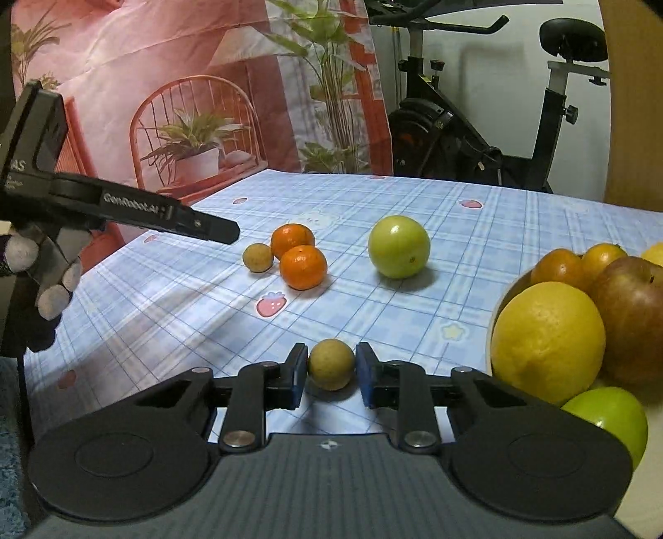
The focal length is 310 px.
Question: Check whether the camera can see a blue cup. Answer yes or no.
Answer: No

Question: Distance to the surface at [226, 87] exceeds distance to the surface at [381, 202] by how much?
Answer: Something like 15.6 in.

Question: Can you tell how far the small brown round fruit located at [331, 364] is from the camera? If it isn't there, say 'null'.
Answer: 4.8 in or so.

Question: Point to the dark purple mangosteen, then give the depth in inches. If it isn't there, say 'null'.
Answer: null

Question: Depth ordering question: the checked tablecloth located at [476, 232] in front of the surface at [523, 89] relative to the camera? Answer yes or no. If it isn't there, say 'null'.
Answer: Yes

